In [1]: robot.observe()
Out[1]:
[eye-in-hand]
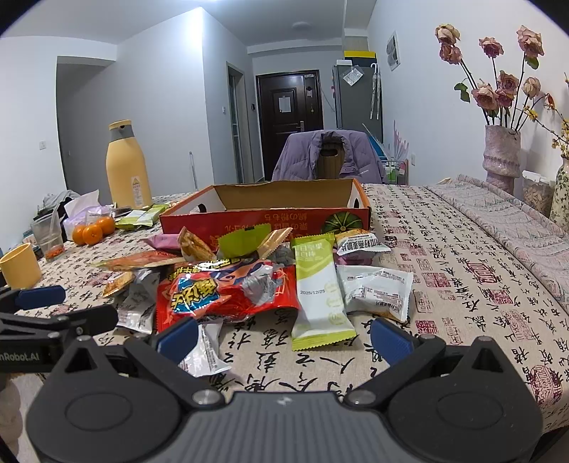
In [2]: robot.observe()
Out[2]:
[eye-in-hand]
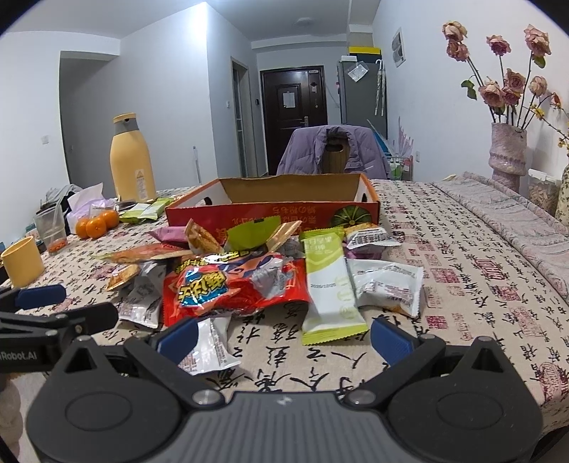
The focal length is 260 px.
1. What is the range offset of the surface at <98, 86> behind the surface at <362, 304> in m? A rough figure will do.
2.1m
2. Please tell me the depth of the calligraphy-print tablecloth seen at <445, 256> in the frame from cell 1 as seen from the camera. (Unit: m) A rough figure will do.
0.3m
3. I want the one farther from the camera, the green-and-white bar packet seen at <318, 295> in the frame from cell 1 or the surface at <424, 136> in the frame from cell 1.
The surface at <424, 136> in the frame from cell 1
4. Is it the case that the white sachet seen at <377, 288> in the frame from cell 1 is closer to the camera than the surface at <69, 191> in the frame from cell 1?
Yes
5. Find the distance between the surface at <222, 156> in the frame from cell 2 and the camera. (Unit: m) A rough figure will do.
3.0m
